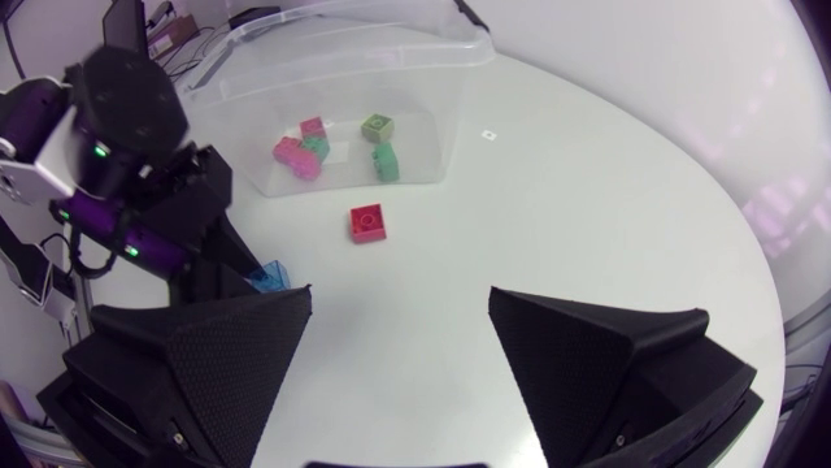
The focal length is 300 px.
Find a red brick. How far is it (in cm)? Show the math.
Location: (368, 224)
Edge pixels: (350, 227), (383, 221)
Size in pixels = sqrt((383 - 350)^2 + (227 - 221)^2) = 34 px
True size ≈ 3.4 cm
Distance from the camera = focal length * true size / size in pixels = 300 * 3.4 / 34 = 30.0 cm
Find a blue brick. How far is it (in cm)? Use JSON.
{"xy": [270, 276], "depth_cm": 25.2}
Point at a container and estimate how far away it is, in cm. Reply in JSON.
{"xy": [351, 78], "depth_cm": 20.4}
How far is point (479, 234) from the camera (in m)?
0.299
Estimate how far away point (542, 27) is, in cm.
43.4
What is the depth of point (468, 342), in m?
0.240
